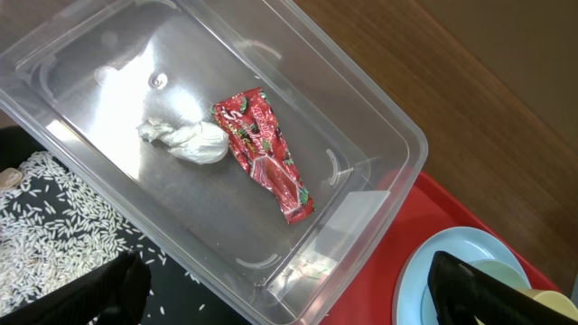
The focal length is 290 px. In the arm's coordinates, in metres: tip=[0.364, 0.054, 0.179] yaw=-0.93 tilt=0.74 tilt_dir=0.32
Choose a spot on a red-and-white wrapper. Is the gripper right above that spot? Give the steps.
Red-and-white wrapper: at (265, 153)
Going straight down, the gripper lands at: (232, 244)
Error right in the image ≈ 0.026 m
Error up in the image ≈ 0.085 m
Image right, in the arm's axes = (cos(yaw), sin(yaw)) = (cos(-0.93), sin(-0.93)) = (0.598, -0.802)
Image up, in the arm's axes = (-sin(yaw), cos(yaw)) = (0.802, 0.598)
Move = error right × image right + error up × image up = 0.026 × (0.598, -0.802) + 0.085 × (0.802, 0.598) = (0.084, 0.030) m
Goal = tip + move = (0.364, 0.054) + (0.084, 0.030) = (0.448, 0.084) m
Distance to move = √(0.084² + 0.030²) = 0.089 m
Lined up (within 0.02 m)? 0.089 ≥ 0.02, so no
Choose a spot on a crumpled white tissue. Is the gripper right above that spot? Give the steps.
Crumpled white tissue: at (184, 141)
Going straight down, the gripper lands at: (232, 244)
Error right in the image ≈ -0.047 m
Error up in the image ≈ 0.085 m
Image right, in the arm's axes = (cos(yaw), sin(yaw)) = (cos(-0.93), sin(-0.93)) = (0.598, -0.802)
Image up, in the arm's axes = (-sin(yaw), cos(yaw)) = (0.802, 0.598)
Move = error right × image right + error up × image up = -0.047 × (0.598, -0.802) + 0.085 × (0.802, 0.598) = (0.040, 0.089) m
Goal = tip + move = (0.364, 0.054) + (0.040, 0.089) = (0.404, 0.143) m
Distance to move = √(0.040² + 0.089²) = 0.098 m
Lined up (within 0.02 m)? 0.098 ≥ 0.02, so no
